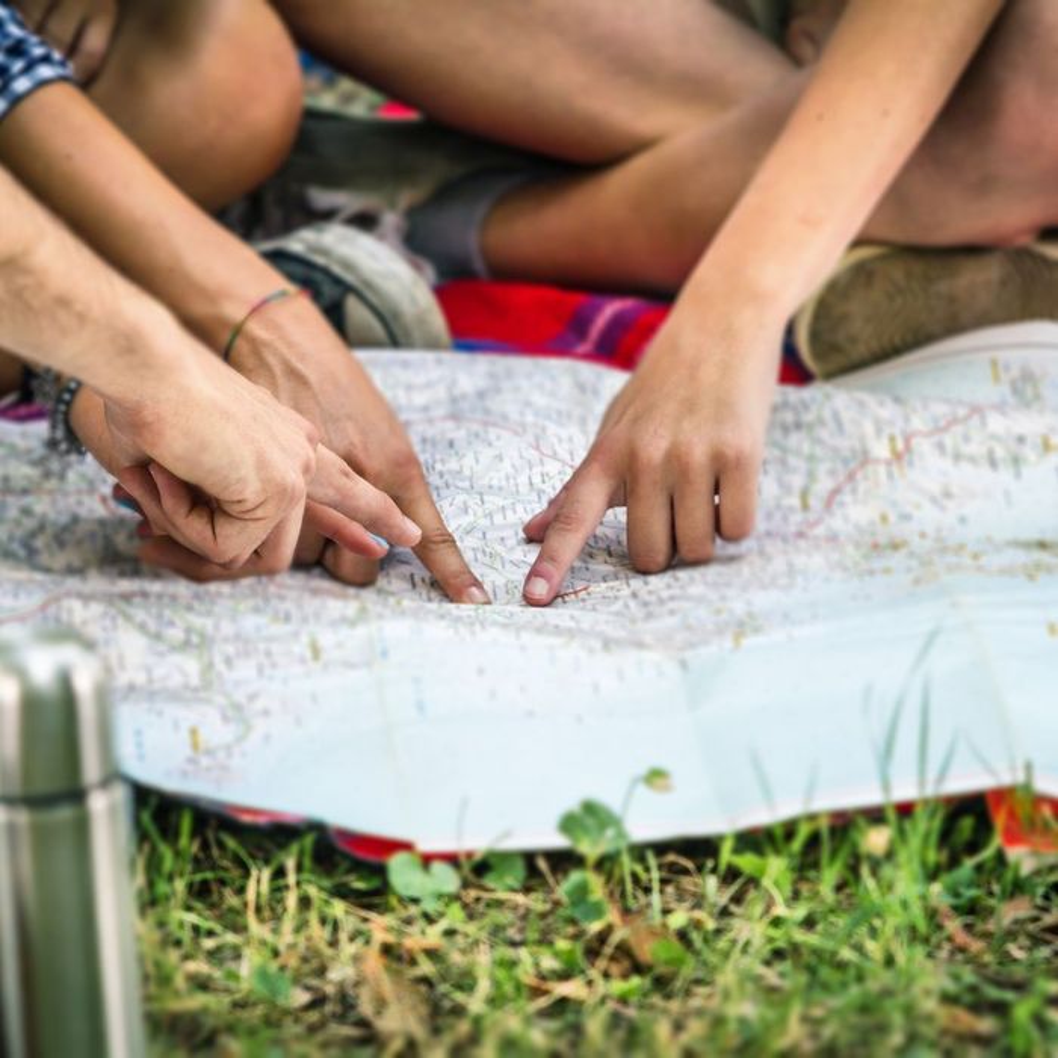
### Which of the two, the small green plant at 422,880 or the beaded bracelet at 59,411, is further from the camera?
beaded bracelet

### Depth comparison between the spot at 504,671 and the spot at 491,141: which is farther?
spot at 491,141

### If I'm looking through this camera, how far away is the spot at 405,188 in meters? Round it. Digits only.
1.9

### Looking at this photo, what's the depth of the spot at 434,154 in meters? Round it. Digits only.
1.9

